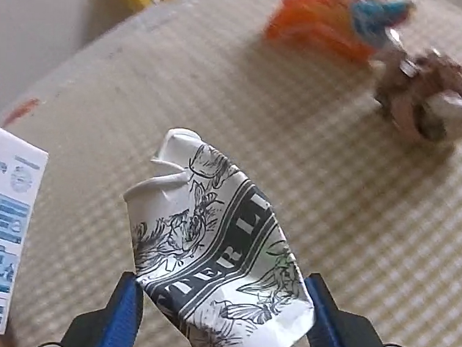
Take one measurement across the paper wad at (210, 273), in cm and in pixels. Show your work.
Real size ≈ 4.4 cm
Opposite edges: (161, 310), (277, 224)
Size in the image = √((277 - 161)² + (310 - 224)²) = 144 px
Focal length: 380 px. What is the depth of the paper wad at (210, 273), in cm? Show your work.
Distance from the camera = focal length × real size / size in the image = 380 × 4.4 / 144 = 11.6 cm
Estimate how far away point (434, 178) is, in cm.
22.0
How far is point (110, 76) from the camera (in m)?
0.37
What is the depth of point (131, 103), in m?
0.34
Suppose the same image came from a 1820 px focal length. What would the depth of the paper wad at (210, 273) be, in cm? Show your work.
Distance from the camera = focal length × real size / size in the image = 1820 × 4.4 / 144 = 55.6 cm
